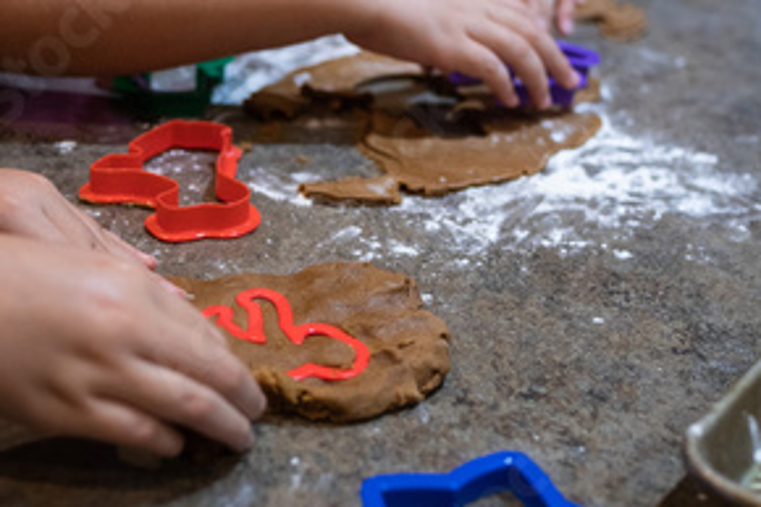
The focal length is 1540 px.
[request] Where along the depth axis is the red cookie cutter at (169, 193), counting from the camera? Tell me briefly.
[reply] Close to 649 mm.
[request] What's the 3D distance the red cookie cutter at (169, 193) to the dough scrap at (426, 132)? Tell me briefly.
[reply] approx 145 mm
[request] What's the z-distance of the spot at pixel (471, 103) from the camera? Tell me briefly.
[reply] The camera is 754 mm from the spot at pixel (471, 103).
